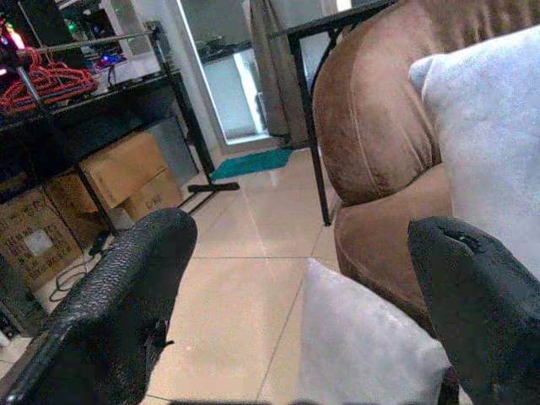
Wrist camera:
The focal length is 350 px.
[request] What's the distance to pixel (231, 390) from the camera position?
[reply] 82.8 centimetres
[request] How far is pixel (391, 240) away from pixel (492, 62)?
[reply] 32.7 centimetres
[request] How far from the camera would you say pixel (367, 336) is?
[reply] 44.2 centimetres
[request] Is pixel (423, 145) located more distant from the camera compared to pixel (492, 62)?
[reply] yes
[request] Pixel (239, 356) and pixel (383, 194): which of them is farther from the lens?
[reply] pixel (239, 356)
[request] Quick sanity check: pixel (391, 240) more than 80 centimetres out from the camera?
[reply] no
